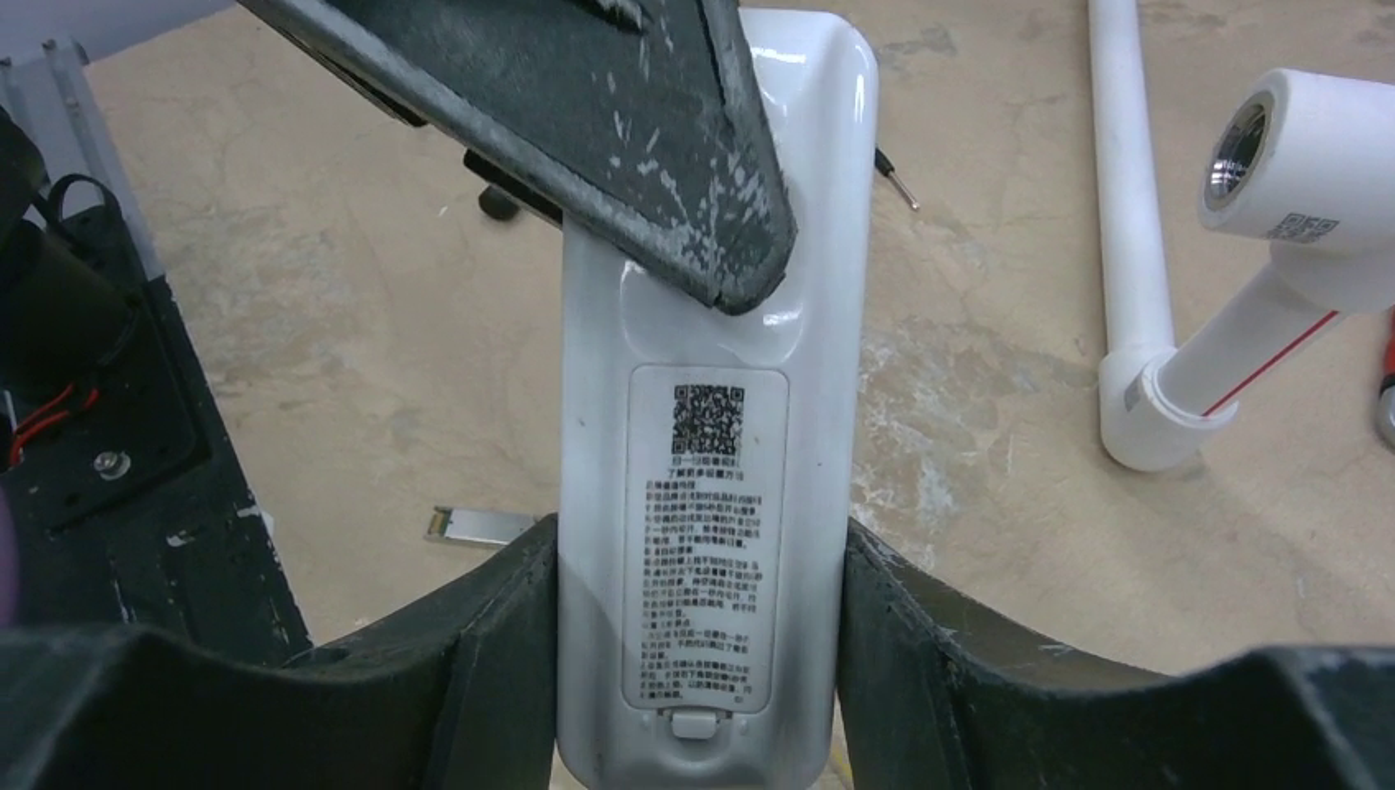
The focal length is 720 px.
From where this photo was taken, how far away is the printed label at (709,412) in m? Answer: ~0.105 m
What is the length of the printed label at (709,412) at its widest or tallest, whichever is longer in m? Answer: ~0.052 m
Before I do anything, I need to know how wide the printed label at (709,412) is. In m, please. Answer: ~0.023 m
